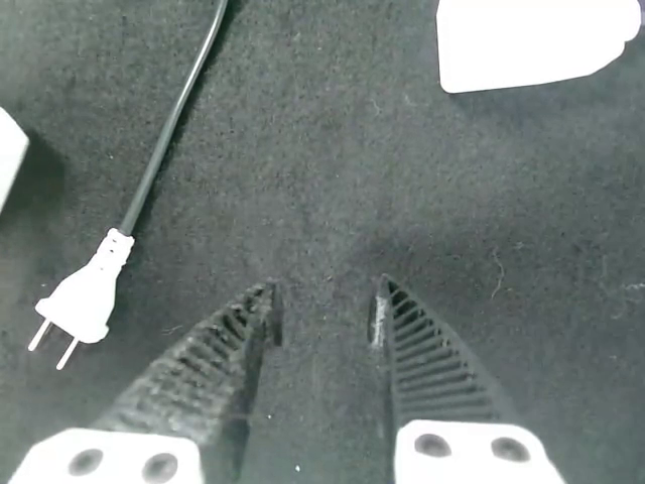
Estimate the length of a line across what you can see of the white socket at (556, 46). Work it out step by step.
True span ≈ 5.7 cm
Opposite edges: (437, 46), (624, 46)
Span in the image = 624 - 437 = 187 px
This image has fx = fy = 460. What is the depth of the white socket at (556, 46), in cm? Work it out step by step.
Depth = focal length × true span / span in the image = 460 × 5.7 / 187 = 14.0 cm
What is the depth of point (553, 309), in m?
0.150
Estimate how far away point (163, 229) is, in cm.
16.4
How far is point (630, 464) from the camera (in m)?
0.150
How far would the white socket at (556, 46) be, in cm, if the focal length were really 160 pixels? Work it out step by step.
Depth = focal length × true span / span in the image = 160 × 5.7 / 187 = 4.9 cm
